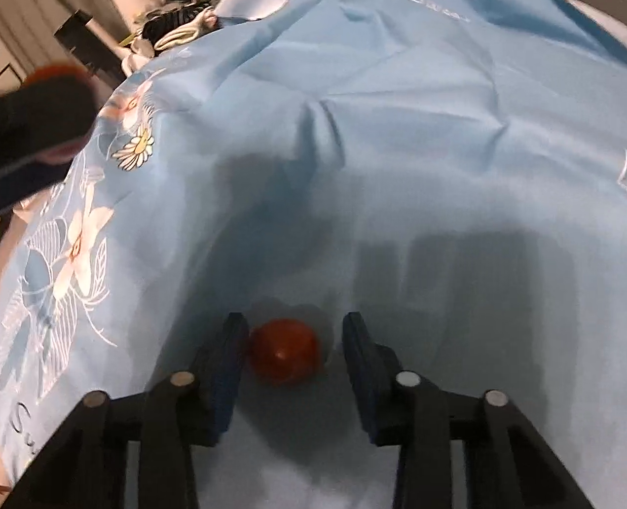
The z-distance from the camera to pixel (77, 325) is fifteen centimetres.
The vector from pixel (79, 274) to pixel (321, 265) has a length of eighteen centimetres.
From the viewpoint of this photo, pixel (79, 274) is seventeen centimetres away.
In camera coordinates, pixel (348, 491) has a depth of nine centimetres.
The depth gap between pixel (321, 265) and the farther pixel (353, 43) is nine centimetres.
